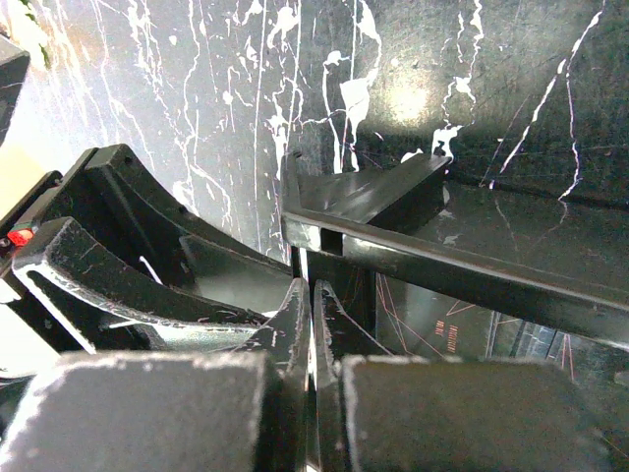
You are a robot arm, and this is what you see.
The spot at pixel (259, 273) vs the spot at pixel (74, 186): is the first one nearer the camera? (Y/N)

N.

Please report the distance between the lens and the spot at pixel (527, 147). In centimeters, please.

About 13.5 cm.

Say which is nearer to the lens: the spot at pixel (498, 208) or the spot at pixel (110, 183).

The spot at pixel (498, 208).

